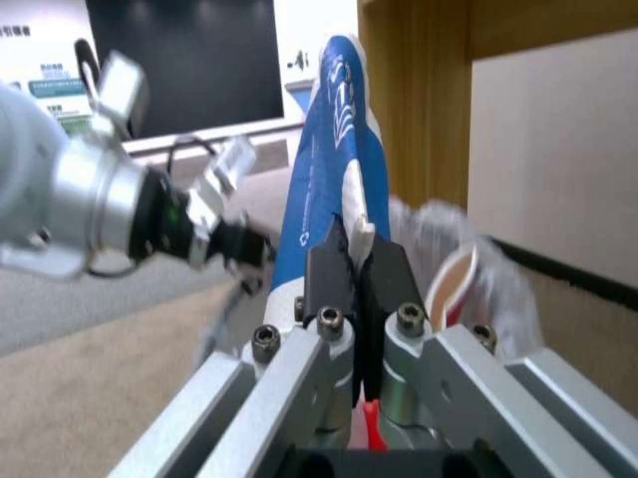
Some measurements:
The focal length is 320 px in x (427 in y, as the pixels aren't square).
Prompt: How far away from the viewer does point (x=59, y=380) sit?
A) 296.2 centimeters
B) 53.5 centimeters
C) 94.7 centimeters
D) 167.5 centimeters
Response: C) 94.7 centimeters

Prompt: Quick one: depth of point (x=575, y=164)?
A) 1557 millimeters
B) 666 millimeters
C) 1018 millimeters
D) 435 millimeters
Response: C) 1018 millimeters

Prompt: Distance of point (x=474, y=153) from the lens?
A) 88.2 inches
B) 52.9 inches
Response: B) 52.9 inches

